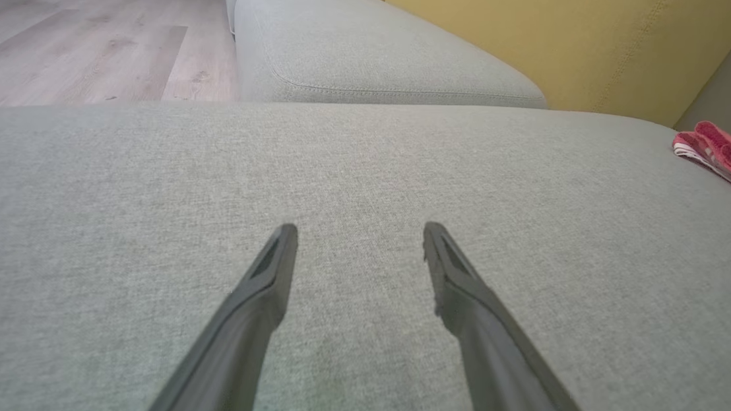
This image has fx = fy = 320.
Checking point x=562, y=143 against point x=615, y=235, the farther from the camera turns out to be point x=562, y=143.
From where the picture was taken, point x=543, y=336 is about thirteen centimetres away.
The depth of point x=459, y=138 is twenty-seven centimetres.
